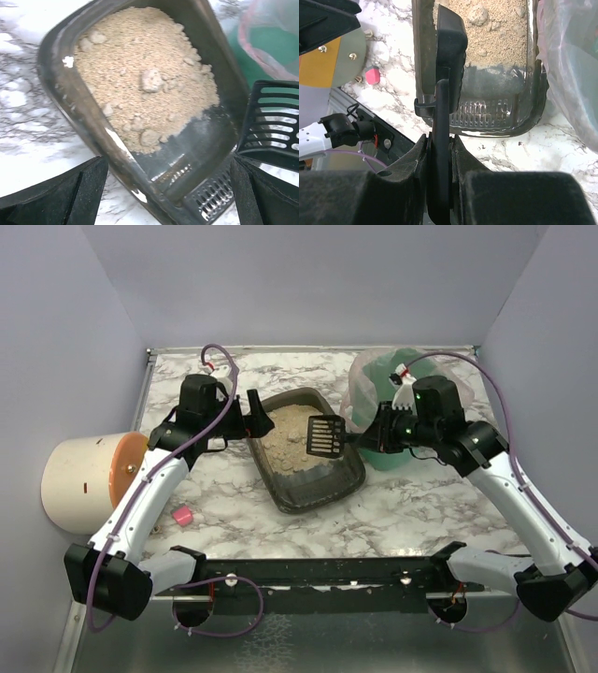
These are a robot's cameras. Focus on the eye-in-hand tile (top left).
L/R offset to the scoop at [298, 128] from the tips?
For the scoop at [298, 128]: 0.138 metres right.
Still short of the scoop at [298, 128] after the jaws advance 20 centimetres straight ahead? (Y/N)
N
